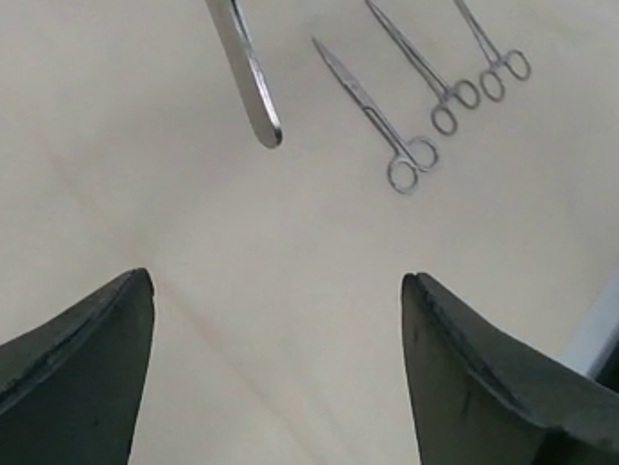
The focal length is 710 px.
Let me know the depth of the point at (225, 365).
a) 11.0 inches
b) 17.5 inches
b)
I'm checking: the point at (347, 178) further than 31 inches from the camera?
a) No
b) Yes
a)
Is the point at (22, 438) in front of the point at (313, 176), as seen from the camera?
a) No
b) Yes
b)
